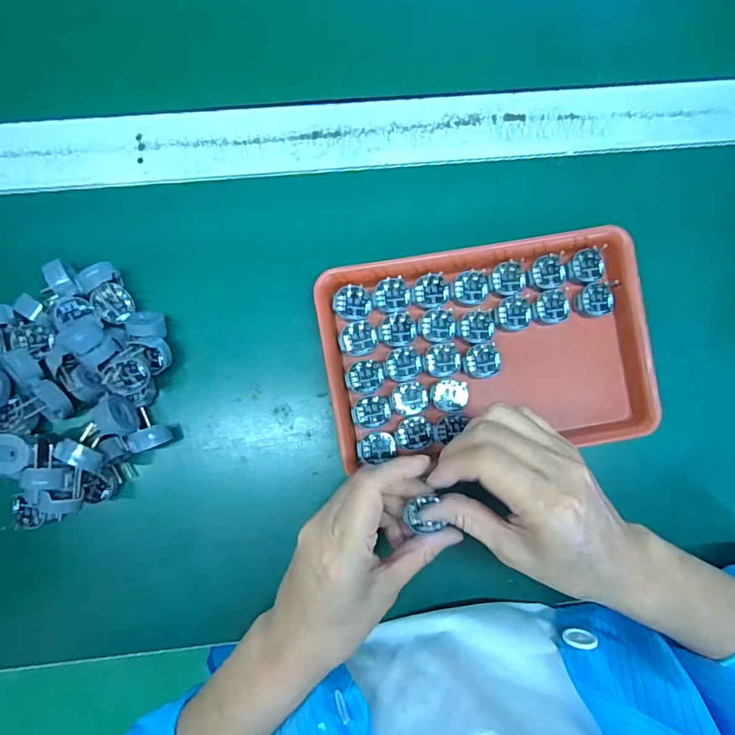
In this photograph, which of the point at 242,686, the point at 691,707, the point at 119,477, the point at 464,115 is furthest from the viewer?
the point at 464,115

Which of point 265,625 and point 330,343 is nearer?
point 265,625

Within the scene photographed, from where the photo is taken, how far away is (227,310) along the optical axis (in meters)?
0.38

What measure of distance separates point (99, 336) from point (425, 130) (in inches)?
11.10

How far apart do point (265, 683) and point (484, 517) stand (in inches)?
6.35

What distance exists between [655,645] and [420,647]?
0.498ft

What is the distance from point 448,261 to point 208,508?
25.7 centimetres

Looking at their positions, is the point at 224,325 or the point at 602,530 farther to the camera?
the point at 224,325

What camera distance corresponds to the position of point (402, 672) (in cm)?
29.4

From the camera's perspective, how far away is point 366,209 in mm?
388

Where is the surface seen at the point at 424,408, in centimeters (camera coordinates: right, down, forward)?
(4.2, 3.2, 35.9)

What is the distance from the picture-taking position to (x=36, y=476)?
0.991 feet

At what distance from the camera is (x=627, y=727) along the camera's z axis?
21.2 cm

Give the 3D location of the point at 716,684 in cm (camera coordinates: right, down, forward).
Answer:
(20.2, 18.4, 26.2)

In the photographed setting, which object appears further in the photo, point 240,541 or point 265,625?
point 240,541

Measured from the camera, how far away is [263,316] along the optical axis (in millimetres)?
381

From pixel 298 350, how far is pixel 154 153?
17.9cm

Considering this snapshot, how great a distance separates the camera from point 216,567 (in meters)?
0.35

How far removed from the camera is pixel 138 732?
29.1cm

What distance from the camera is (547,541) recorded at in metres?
0.24

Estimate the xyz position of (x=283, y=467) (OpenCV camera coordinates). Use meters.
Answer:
(-0.063, 0.076, 0.360)

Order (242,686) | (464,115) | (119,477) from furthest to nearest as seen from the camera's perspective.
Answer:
(464,115)
(119,477)
(242,686)
